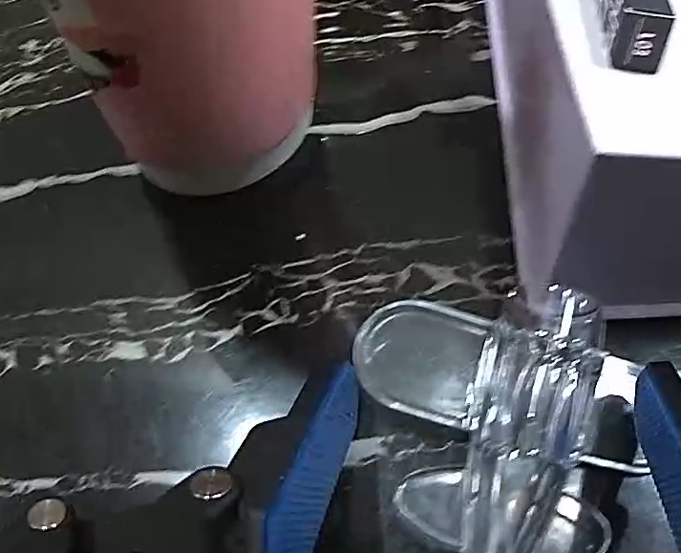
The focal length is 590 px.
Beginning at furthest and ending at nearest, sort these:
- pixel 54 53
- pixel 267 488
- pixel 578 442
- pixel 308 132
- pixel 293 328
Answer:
pixel 54 53 > pixel 308 132 > pixel 293 328 > pixel 578 442 > pixel 267 488

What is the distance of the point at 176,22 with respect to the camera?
0.11 meters

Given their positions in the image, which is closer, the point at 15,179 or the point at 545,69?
the point at 545,69

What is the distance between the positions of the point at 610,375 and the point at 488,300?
35 millimetres

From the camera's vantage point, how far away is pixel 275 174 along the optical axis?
16.7 cm

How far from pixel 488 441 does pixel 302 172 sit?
92 millimetres

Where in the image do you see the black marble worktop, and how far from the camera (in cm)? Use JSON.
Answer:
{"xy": [131, 335], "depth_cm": 14.6}

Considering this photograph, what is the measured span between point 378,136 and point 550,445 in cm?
10.3

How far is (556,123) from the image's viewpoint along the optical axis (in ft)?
0.36

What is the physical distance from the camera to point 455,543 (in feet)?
0.37

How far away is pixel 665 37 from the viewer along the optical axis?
0.16 meters

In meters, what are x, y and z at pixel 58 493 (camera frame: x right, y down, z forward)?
(-0.072, 0.053, 0.126)

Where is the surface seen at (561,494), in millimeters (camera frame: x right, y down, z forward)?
(43, 46, 110)

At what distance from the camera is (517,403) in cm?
10.6

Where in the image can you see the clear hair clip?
(527, 431)

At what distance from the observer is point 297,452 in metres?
0.09

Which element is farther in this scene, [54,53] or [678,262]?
[54,53]

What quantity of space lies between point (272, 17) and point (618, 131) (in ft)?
0.35

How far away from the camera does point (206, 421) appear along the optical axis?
0.13 m
